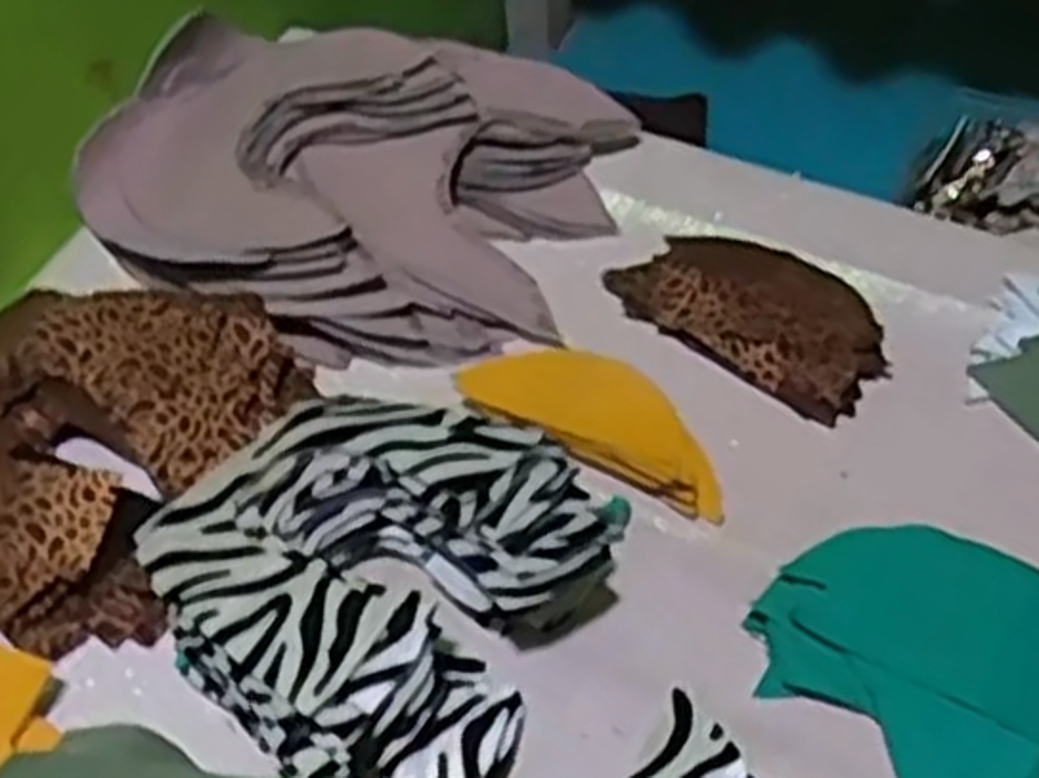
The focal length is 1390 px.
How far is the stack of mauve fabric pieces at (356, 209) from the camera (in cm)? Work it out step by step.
Edge pixels: (111, 110), (608, 234)
True span ≈ 27.0 cm
Span in pixels = √((608 - 111)² + (234 - 110)²) = 512 px
Distance from the camera = focal length × true span / span in pixels = 1390 × 27.0 / 512 = 73.3 cm
